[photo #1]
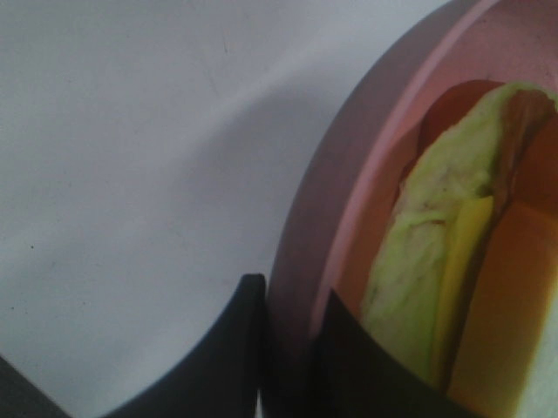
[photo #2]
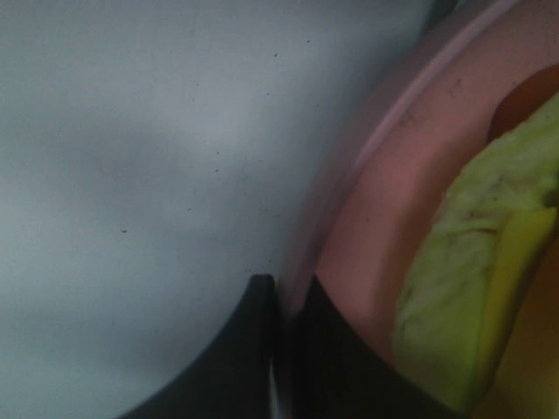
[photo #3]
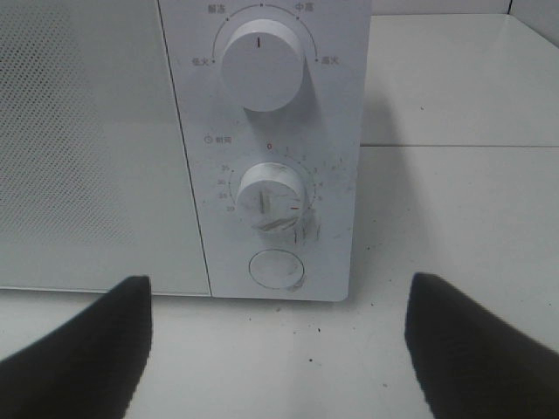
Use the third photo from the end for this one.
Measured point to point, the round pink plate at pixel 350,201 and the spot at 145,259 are 190mm apart.
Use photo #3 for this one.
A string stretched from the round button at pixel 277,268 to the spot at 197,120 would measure 110mm.
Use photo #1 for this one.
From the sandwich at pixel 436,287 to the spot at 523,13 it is 89mm.
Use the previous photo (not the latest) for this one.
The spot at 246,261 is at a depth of 219mm.
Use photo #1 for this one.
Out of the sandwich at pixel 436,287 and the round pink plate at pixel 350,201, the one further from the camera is the sandwich.
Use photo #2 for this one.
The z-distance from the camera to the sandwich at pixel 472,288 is 109mm.
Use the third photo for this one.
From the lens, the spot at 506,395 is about 75mm away.
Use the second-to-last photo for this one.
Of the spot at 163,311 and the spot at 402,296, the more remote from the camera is the spot at 163,311.
